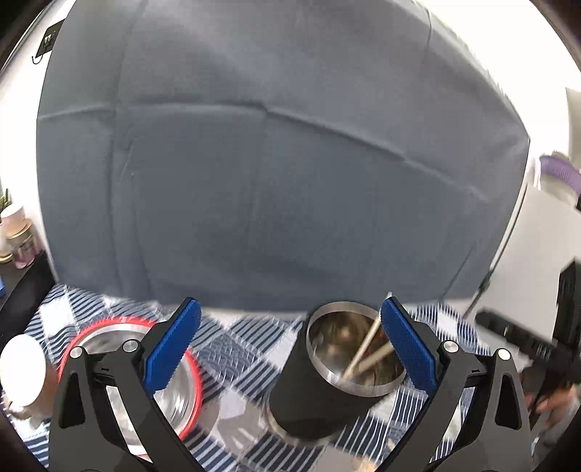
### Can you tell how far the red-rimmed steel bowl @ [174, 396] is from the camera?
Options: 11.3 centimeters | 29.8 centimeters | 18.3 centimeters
18.3 centimeters

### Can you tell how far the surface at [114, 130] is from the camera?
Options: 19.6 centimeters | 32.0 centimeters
19.6 centimeters

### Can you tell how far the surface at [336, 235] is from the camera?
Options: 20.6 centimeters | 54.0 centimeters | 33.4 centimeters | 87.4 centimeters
33.4 centimeters

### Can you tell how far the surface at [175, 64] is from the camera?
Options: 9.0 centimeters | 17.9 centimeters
17.9 centimeters

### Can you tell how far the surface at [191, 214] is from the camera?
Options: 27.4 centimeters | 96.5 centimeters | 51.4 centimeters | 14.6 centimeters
27.4 centimeters

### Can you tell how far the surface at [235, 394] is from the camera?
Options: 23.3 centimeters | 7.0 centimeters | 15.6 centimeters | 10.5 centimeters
23.3 centimeters

